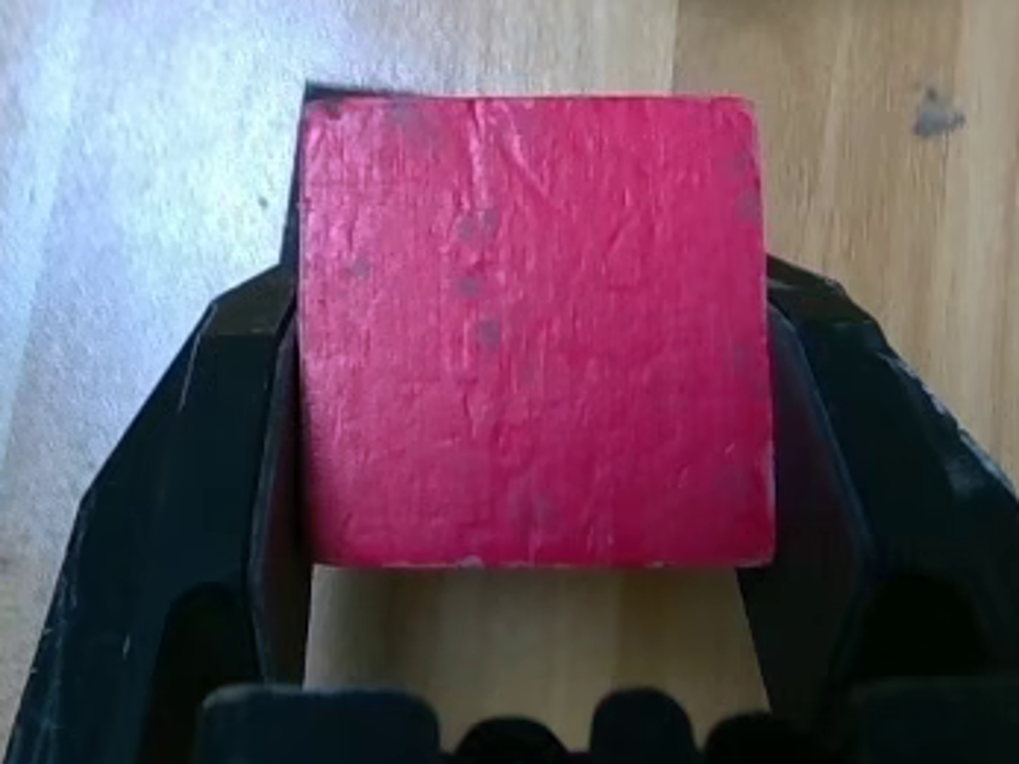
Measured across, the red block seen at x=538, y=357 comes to forty-one millimetres.
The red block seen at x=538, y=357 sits one hundred one millimetres from the camera.
